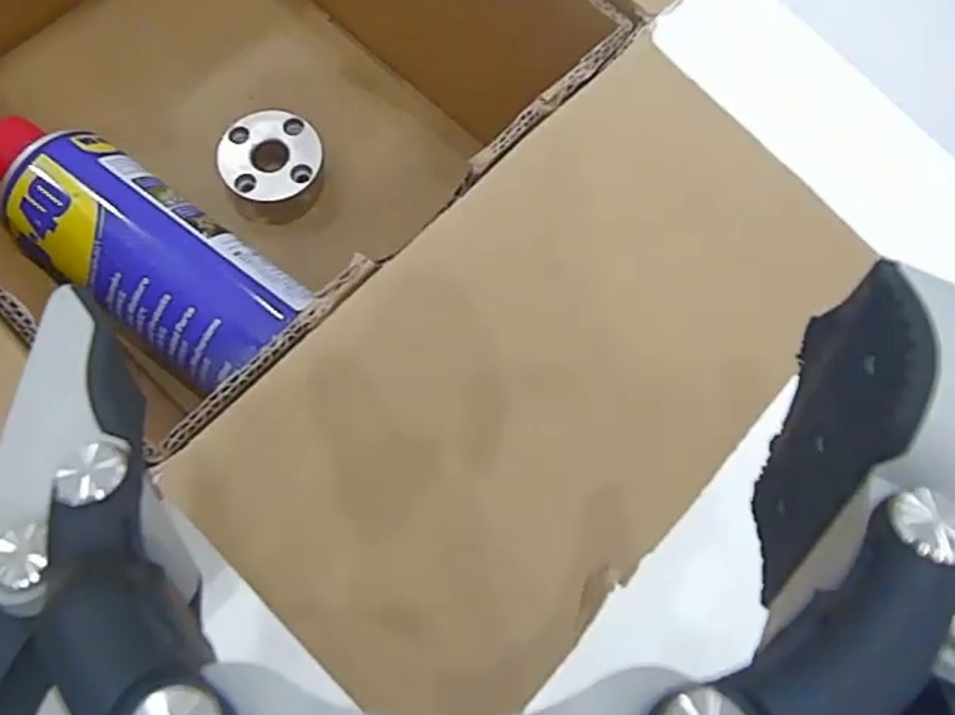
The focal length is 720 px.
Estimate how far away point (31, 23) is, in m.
0.413
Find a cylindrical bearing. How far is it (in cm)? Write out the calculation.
Position in the image: (268, 152)
Opposite edges: (269, 109), (269, 219)
Apparent size = 219 − 109 = 110 px
True size ≈ 6.2 cm
Depth = focal length × true size / apparent size = 720 × 6.2 / 110 = 40.6 cm
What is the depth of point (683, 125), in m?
0.260
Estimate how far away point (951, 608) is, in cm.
6.5
